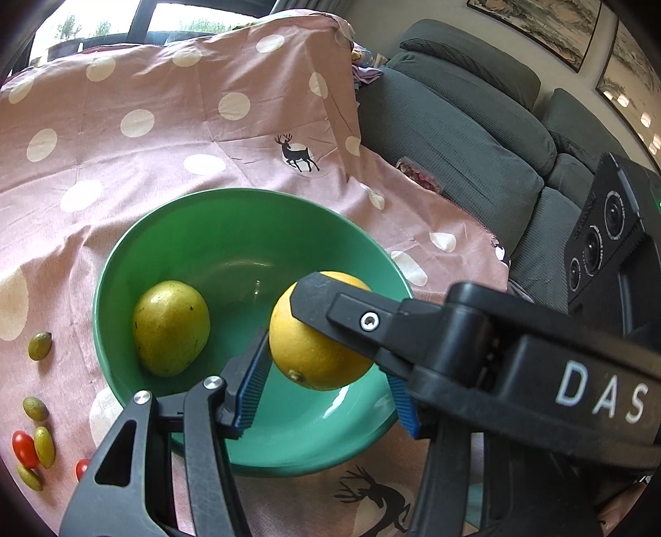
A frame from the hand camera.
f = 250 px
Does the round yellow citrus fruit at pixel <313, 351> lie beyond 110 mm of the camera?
No.
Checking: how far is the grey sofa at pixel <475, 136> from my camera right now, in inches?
About 21.6 in.
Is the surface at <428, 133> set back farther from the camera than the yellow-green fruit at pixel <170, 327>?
Yes.
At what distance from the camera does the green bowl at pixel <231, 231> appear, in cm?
About 20.4 cm.
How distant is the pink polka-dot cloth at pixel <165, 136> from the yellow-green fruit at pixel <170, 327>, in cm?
About 38.6 cm.
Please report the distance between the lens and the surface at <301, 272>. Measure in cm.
About 23.6 cm.
